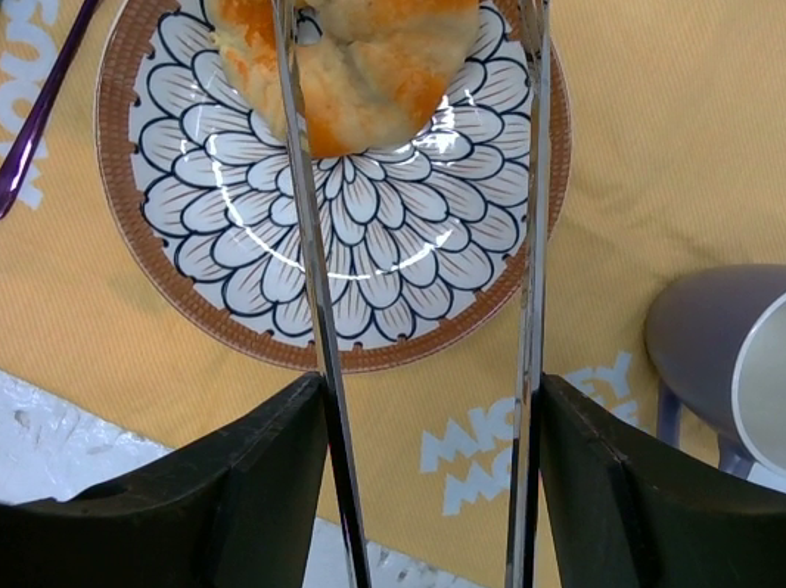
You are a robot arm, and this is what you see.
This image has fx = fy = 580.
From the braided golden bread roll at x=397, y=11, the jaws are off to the right as seen in the photo.
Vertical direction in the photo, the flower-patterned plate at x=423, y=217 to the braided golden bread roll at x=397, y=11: up.
